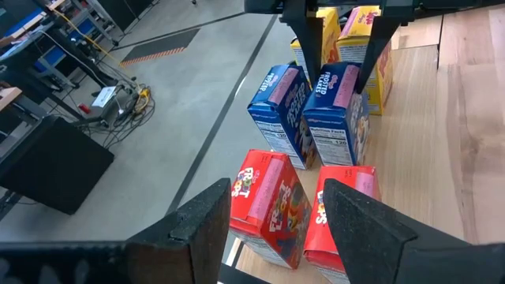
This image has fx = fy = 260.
<question>Which way is the blue box @ 336,102 from the fingertips, left or right, and how far? Reply in plain English.</question>
<answer>Taken left-right from the claw, the blue box @ 336,102 is located 6.3 centimeters to the right.</answer>
<question>distance gripper fingertips→the red boxes @ 268,206? Reply in plain English.</question>
<answer>Distance from the fingertips to the red boxes @ 268,206: 9.9 centimeters.</answer>
